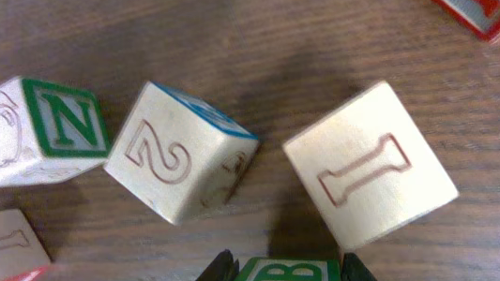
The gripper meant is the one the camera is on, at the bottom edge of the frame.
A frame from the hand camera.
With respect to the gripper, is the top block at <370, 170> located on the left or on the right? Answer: Right.
